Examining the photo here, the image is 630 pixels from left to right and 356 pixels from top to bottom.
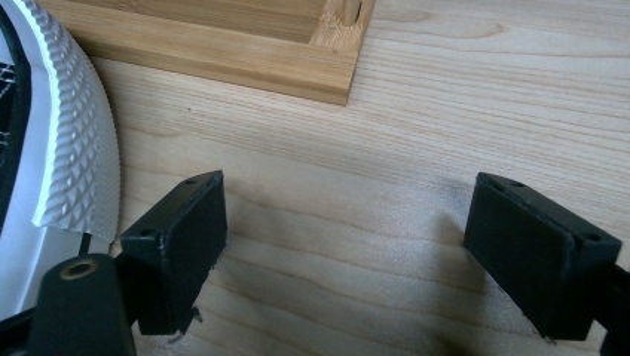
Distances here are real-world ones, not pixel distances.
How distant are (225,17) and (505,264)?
0.483 feet

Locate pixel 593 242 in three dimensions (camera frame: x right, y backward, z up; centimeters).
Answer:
(5.2, -6.0, -1.2)

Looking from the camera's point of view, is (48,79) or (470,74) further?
(470,74)

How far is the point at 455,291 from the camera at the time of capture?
9.7cm

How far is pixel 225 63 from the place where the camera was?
128mm

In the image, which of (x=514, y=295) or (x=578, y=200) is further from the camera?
(x=578, y=200)

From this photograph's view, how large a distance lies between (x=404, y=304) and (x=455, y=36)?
0.126 meters

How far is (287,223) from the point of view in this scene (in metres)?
0.107

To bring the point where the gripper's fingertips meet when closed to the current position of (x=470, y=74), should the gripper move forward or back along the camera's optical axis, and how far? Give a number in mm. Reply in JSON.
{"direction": "forward", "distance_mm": 27}

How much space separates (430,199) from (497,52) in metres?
0.086

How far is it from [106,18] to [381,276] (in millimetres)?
155

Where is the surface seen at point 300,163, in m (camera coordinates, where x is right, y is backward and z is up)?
(-0.005, -0.118, 0.005)

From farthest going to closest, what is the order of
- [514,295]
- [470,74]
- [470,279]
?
[470,74] → [470,279] → [514,295]

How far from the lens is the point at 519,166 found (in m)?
0.118

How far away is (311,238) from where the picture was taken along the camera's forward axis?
104 mm

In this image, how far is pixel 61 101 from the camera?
9.2 centimetres

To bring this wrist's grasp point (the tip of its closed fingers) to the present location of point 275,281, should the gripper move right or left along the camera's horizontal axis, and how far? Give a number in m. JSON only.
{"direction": "left", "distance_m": 0.021}

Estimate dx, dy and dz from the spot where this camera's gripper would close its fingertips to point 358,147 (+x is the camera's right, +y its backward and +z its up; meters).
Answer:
(0.008, -0.009, 0.018)

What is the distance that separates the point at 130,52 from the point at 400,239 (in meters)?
0.132

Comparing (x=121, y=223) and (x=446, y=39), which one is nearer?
(x=121, y=223)

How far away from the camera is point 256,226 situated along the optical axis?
0.347 ft

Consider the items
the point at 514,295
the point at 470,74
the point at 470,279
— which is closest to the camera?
the point at 514,295

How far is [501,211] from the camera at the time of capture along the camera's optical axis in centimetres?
7.8

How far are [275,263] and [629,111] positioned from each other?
0.502ft

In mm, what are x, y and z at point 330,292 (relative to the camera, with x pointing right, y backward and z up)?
(5, -96, -34)

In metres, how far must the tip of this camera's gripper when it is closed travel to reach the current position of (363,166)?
0.014

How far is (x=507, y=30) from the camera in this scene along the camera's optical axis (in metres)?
0.154
